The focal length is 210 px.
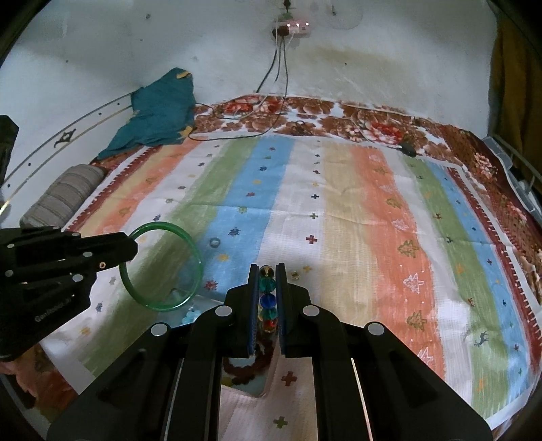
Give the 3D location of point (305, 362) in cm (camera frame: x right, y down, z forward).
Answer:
(4.2, 17.0, 20.9)

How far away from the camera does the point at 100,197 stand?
0.499m

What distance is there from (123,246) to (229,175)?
1.385 ft

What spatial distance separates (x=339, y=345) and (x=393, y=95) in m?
1.074

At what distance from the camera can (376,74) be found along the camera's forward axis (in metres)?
0.684

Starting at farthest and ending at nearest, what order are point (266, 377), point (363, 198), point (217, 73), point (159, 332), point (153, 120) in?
point (217, 73) > point (153, 120) > point (363, 198) > point (266, 377) > point (159, 332)

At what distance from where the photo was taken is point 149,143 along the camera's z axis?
0.740 m

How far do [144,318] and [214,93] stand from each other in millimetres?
1073

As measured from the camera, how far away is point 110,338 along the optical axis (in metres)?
0.208

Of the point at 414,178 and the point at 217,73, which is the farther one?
the point at 217,73

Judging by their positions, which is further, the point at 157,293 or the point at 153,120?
the point at 153,120

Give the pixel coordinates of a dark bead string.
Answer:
(252, 366)

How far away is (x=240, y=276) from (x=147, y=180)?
44.1 cm

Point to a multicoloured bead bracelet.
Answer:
(267, 299)

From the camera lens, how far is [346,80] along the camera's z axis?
751 millimetres

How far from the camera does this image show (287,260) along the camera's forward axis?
1.082 feet

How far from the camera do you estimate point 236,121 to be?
808 mm

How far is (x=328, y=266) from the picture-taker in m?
0.314

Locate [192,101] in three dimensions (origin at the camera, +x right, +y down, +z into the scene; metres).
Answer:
(-0.415, -0.640, 0.925)
